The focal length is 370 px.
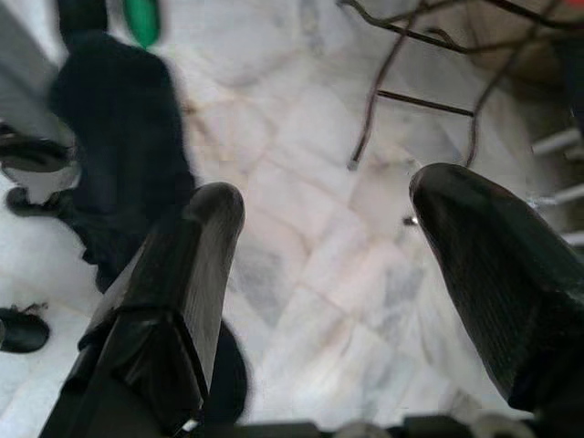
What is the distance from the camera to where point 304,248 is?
37.98 inches

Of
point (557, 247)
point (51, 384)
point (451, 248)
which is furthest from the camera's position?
point (51, 384)

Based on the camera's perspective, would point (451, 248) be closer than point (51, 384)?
Yes

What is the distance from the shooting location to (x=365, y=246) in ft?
3.38

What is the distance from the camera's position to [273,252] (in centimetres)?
93.2

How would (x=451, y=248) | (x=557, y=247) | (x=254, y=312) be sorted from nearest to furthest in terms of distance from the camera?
(x=557, y=247), (x=451, y=248), (x=254, y=312)

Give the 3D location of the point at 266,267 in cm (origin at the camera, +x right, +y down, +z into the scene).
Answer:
(-5.8, 13.2, 91.6)

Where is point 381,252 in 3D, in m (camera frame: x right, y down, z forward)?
(0.262, 0.107, 1.047)

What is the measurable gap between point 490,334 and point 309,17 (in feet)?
4.18

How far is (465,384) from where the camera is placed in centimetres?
103.5

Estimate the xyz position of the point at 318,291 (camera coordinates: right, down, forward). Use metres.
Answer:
(0.072, 0.199, 0.948)

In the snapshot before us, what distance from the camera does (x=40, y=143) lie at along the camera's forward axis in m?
0.41

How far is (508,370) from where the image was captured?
66 millimetres

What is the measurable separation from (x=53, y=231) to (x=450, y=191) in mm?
826

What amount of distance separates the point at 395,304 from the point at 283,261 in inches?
13.75

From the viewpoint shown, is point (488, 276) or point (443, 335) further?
point (443, 335)

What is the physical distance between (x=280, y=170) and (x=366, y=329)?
19.04 inches

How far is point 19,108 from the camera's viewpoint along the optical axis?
1.133 ft

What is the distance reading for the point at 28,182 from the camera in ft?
1.60

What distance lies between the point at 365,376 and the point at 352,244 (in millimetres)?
344

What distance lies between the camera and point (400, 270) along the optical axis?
1055 mm

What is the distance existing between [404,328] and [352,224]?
32.0 centimetres

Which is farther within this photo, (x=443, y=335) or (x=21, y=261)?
(x=443, y=335)
